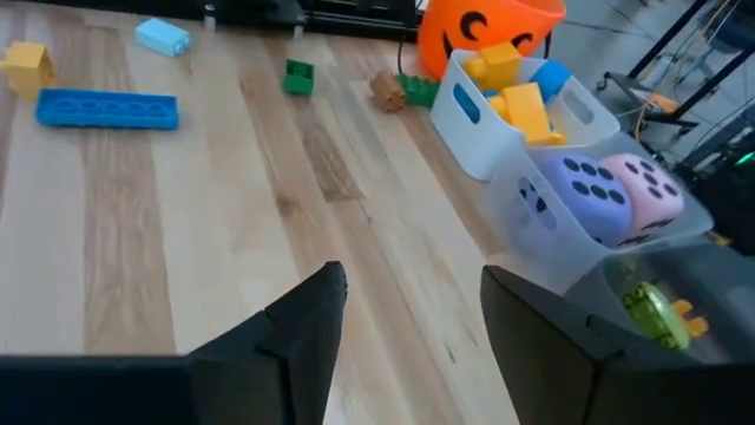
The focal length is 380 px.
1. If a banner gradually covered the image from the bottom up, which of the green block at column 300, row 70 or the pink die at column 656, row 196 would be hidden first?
the pink die
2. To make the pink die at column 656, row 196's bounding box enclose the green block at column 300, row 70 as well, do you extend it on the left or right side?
left
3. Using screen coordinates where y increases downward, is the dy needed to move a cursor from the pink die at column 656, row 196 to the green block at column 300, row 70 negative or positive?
negative
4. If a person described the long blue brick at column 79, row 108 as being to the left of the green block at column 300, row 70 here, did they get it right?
yes
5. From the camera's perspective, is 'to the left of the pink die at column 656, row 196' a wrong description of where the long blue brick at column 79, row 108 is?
no
